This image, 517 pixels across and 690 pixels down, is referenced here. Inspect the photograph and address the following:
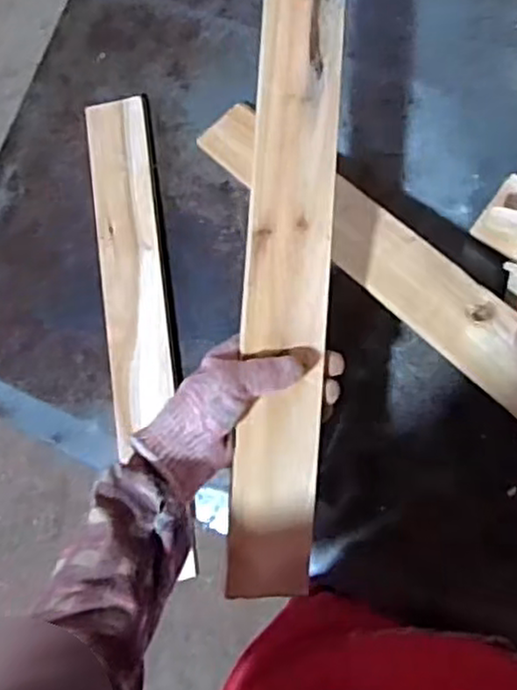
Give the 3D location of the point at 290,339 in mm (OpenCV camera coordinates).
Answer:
(27, -7, 559)

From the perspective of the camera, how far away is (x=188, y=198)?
2.489 feet

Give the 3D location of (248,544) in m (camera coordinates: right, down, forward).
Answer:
(-0.007, 0.149, 0.544)

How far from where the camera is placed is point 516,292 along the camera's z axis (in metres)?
0.609

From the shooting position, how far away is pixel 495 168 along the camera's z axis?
2.254 feet

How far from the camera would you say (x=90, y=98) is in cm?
78.3

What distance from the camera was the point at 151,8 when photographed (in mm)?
768

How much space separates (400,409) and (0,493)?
1120mm

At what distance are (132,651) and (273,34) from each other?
1.523 feet

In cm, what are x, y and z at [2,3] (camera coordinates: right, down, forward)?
(-57.8, -78.0, 153.4)

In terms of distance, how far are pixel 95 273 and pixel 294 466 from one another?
13.63 inches

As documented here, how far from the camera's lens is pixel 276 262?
55.3 cm

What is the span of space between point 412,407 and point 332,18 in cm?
36.9

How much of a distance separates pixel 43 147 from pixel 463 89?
1.534ft

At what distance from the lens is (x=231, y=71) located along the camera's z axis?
0.754 m

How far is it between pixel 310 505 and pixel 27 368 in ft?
1.271

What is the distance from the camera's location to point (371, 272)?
0.633 metres

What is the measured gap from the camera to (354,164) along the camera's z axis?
2.328ft
